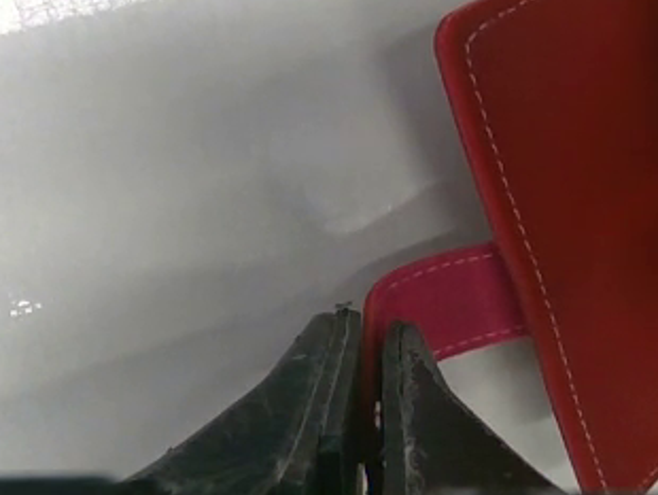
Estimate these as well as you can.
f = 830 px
1. Please compute the straight-line distance between the spot at column 39, row 321 and the spot at column 66, row 109. I need it in centimeters. Roughly is fine.
4cm
2. In this picture, how far from the camera is the spot at column 576, row 9? I need it in centimeters. Roughly is fine.
15cm
3. Given 38cm, is the spot at column 202, row 215 nearer the camera than that?
Yes
4. please estimate depth for the spot at column 374, row 319
I need it in centimeters. Roughly is fine.
16cm
